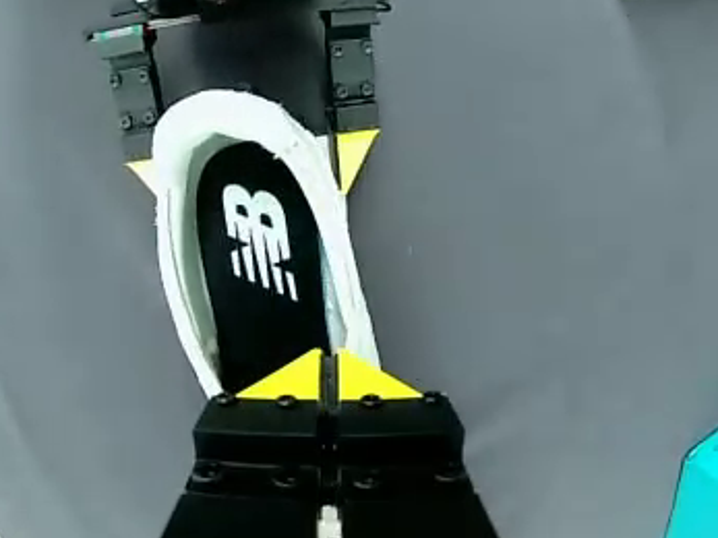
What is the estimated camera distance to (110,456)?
0.860 ft

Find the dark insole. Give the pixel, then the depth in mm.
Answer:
(263,253), 205 mm

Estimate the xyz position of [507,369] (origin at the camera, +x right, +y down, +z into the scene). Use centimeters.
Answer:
(9.6, 6.8, 26.7)

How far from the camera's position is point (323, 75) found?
0.757ft

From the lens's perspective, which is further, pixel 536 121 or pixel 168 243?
pixel 536 121

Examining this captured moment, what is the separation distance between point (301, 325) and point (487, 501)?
20.8 cm

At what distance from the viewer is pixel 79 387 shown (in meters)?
0.252

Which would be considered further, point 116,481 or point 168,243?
point 116,481

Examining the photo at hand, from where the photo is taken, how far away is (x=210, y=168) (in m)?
0.195

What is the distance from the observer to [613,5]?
232mm

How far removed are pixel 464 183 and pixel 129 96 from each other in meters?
0.187

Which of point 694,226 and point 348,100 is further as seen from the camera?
point 694,226

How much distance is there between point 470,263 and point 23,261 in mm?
297

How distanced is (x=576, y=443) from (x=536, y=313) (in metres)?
0.120

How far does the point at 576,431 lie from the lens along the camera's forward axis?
0.921ft

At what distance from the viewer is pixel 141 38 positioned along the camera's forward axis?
14.9 cm

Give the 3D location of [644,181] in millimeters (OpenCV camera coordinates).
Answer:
(202, -52, 254)

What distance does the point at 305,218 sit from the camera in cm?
20.1
